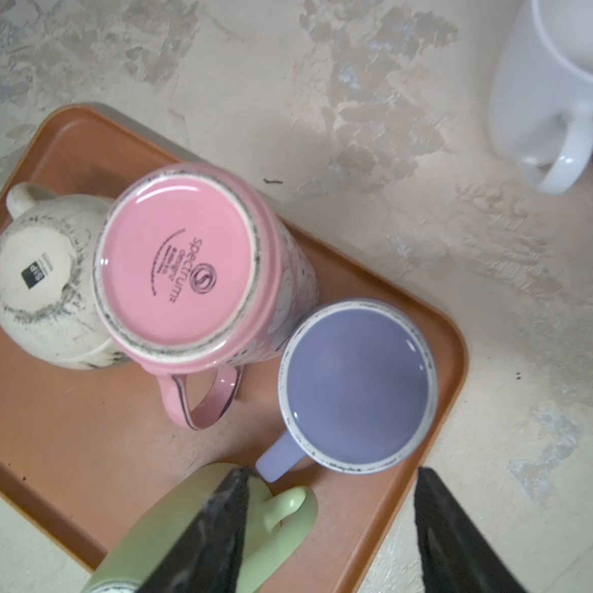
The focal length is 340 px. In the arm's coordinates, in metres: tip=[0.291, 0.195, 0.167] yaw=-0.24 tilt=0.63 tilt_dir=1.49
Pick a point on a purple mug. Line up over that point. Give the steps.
Purple mug: pixel (359, 377)
Going straight down, the gripper lands at: (343, 440)
Offset right in the image ≈ 0.008 m
Offset up in the image ≈ 0.026 m
Image right, in the arm's axes = (cos(yaw), sin(yaw)) = (cos(-0.24), sin(-0.24)) = (0.971, -0.238)
Image up, in the arm's axes = (-sin(yaw), cos(yaw)) = (0.238, 0.971)
Move = offset right × image right + offset up × image up = 0.008 × (0.971, -0.238) + 0.026 × (0.238, 0.971) = (0.014, 0.023) m
Target = tip + move = (0.291, 0.195) + (0.014, 0.023) = (0.305, 0.218) m
Length of the move = √(0.014² + 0.023²) = 0.027 m
Lined up before the move (within 0.02 m)? 0.027 ≥ 0.02, so no
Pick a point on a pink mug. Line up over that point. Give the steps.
Pink mug: pixel (203, 274)
Going straight down, the gripper lands at: (343, 440)
Offset right in the image ≈ -0.055 m
Offset up in the image ≈ 0.067 m
Image right, in the arm's axes = (cos(yaw), sin(yaw)) = (cos(-0.24), sin(-0.24)) = (0.971, -0.238)
Image up, in the arm's axes = (-sin(yaw), cos(yaw)) = (0.238, 0.971)
Move = offset right × image right + offset up × image up = -0.055 × (0.971, -0.238) + 0.067 × (0.238, 0.971) = (-0.037, 0.078) m
Target = tip + move = (0.291, 0.195) + (-0.037, 0.078) = (0.254, 0.273) m
Length of the move = √((-0.037)² + 0.078²) = 0.086 m
Lined up before the move (within 0.02 m)? 0.086 ≥ 0.02, so no
